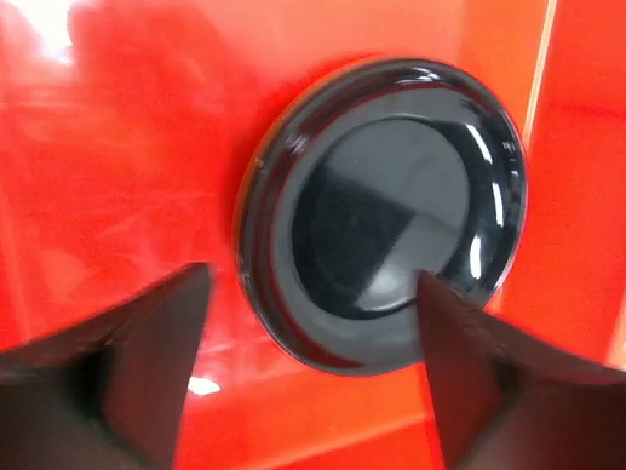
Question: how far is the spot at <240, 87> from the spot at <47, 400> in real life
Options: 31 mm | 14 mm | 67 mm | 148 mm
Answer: 148 mm

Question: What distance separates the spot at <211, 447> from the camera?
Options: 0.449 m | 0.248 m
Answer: 0.248 m

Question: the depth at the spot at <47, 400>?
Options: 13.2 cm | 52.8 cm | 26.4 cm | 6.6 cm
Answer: 6.6 cm

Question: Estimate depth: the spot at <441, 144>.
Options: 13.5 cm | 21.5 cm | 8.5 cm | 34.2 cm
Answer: 21.5 cm

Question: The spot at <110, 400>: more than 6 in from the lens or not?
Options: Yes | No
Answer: No

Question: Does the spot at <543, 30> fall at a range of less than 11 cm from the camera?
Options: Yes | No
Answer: No

